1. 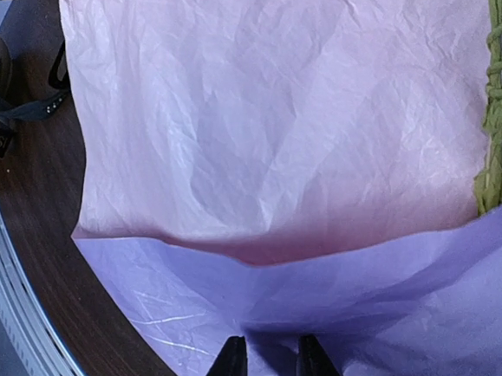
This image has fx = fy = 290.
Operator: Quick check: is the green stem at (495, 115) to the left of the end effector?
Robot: no
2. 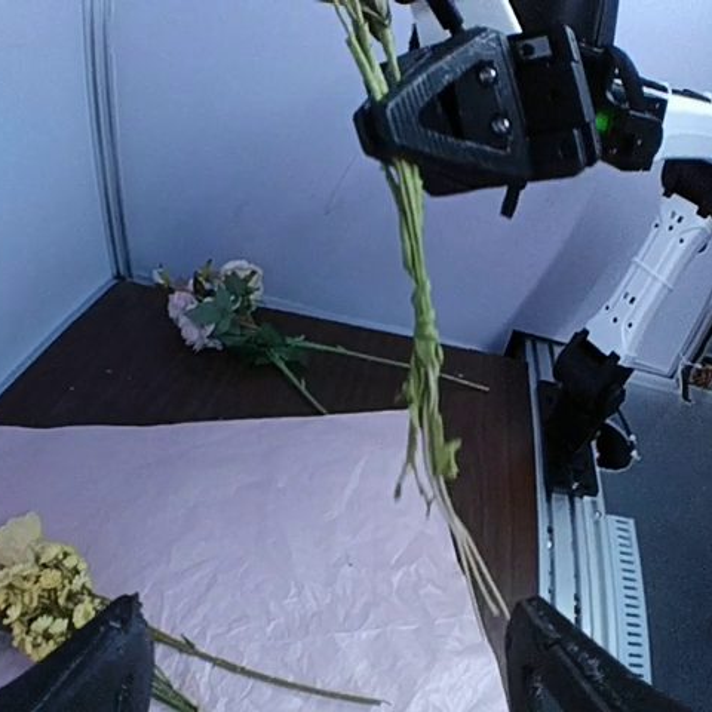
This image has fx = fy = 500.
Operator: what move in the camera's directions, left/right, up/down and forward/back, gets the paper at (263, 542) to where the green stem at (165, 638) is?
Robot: left by 7.8 centimetres, down by 6.4 centimetres and back by 9.2 centimetres
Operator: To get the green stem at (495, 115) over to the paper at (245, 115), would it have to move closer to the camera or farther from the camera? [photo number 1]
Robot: farther
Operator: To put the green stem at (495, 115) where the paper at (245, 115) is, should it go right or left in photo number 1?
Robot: left
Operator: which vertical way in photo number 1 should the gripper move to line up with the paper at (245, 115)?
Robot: up
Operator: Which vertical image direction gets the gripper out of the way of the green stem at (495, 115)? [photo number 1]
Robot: down
